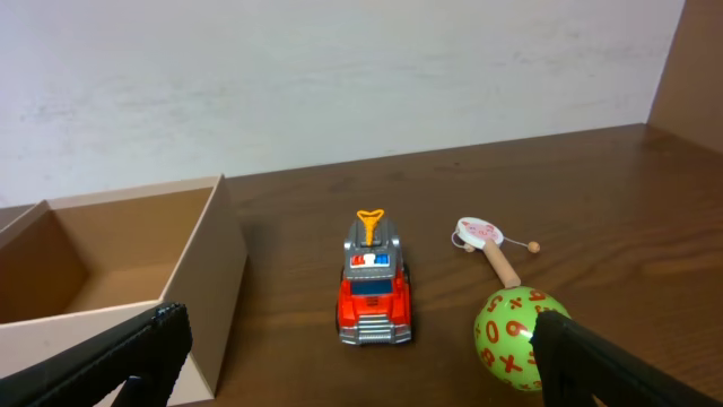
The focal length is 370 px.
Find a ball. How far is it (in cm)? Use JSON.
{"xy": [505, 320], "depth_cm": 23.6}
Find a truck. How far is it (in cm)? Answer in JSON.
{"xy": [375, 287], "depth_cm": 27.7}
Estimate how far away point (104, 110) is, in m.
0.548
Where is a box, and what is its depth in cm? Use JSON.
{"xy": [111, 252], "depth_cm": 40.9}
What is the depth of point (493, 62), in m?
0.569
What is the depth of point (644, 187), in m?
0.461
